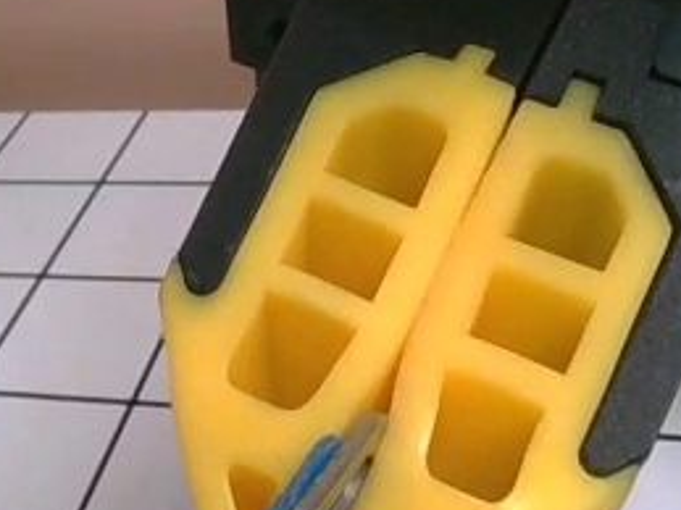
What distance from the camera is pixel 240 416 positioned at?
4.03 inches

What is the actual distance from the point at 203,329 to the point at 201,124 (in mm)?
675

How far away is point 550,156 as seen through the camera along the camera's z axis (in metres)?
0.107

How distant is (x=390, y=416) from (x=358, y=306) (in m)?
0.012

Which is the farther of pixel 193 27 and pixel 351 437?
pixel 193 27

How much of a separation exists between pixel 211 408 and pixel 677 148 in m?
0.054

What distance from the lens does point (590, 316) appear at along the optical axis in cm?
10.1

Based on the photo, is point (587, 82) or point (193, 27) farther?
point (193, 27)

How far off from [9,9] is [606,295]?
32.45 inches

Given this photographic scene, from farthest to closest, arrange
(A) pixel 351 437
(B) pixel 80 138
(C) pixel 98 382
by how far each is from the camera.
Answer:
(B) pixel 80 138 > (C) pixel 98 382 > (A) pixel 351 437

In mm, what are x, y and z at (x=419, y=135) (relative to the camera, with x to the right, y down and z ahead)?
(8, -13, 113)

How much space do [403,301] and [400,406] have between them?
0.011 metres

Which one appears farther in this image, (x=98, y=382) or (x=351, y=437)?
(x=98, y=382)

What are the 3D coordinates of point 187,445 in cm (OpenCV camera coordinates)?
(-1.5, 1.9, 10.3)

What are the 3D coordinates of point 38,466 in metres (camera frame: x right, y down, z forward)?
(-0.154, 0.108, 0.522)

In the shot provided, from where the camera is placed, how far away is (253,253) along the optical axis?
0.355ft

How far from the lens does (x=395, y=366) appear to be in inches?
4.12

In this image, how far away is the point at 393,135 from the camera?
0.376ft

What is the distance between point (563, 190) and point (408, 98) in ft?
0.062

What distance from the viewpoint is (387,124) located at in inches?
4.47

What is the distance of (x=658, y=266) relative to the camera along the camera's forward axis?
0.103 metres

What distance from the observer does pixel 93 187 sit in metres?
0.721

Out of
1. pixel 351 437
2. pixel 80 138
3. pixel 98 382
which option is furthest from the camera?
pixel 80 138
